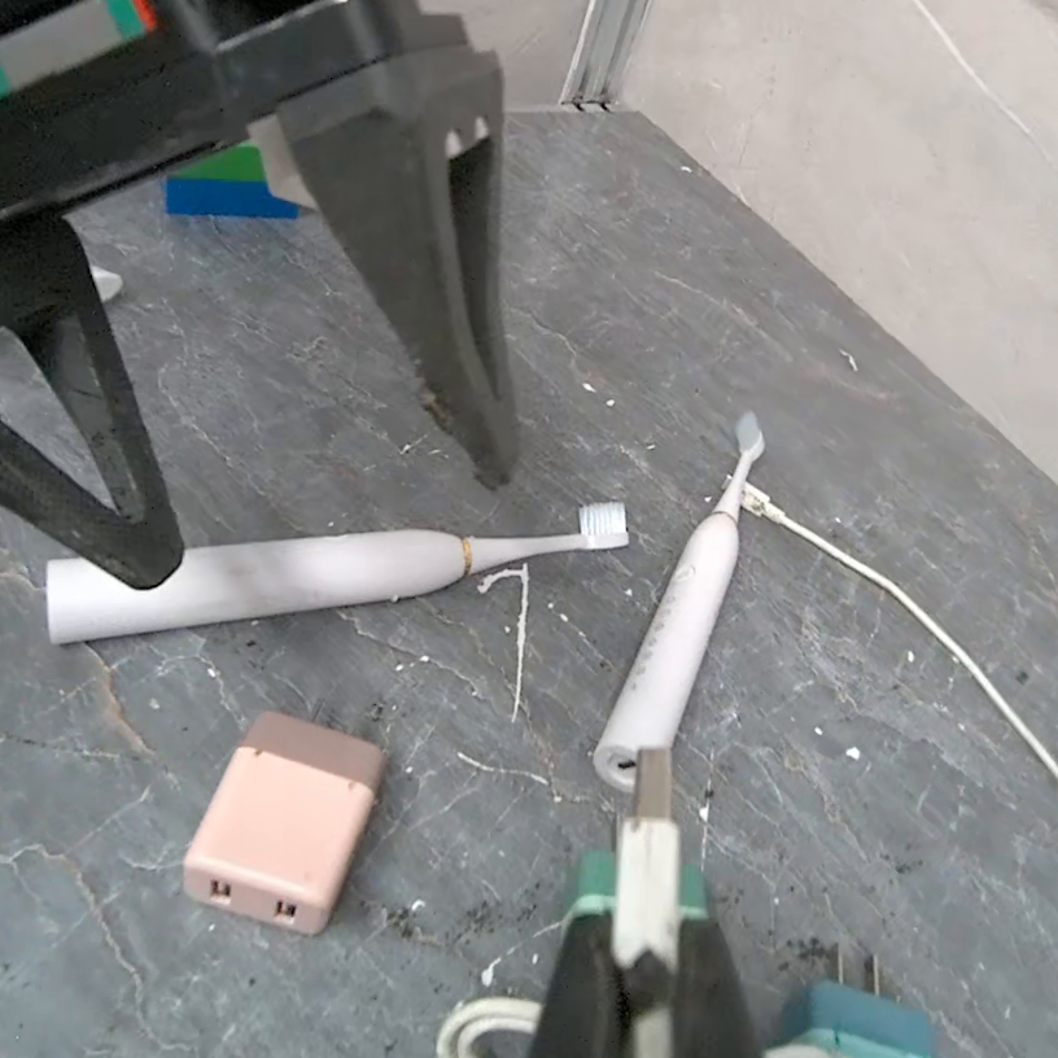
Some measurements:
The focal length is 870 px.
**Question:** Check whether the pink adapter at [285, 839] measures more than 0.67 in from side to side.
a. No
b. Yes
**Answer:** b.

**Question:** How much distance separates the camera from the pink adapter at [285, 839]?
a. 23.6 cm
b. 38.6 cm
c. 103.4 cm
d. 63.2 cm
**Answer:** a.

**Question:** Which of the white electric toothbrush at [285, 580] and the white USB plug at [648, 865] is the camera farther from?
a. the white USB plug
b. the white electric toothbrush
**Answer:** b.

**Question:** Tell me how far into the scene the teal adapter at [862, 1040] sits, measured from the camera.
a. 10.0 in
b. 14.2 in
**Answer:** a.

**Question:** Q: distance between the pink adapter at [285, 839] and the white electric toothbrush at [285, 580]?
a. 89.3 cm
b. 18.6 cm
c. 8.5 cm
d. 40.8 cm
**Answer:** c.

